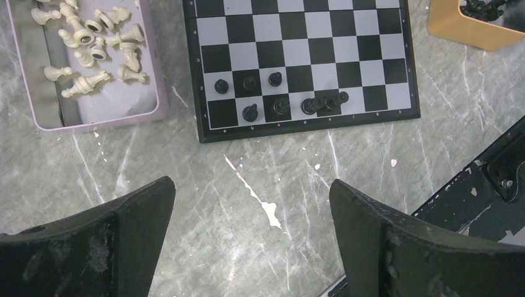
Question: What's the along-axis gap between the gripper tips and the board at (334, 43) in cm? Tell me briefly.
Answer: 22.5 cm or so.

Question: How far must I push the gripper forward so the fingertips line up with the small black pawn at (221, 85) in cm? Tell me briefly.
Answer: Still 16.3 cm.

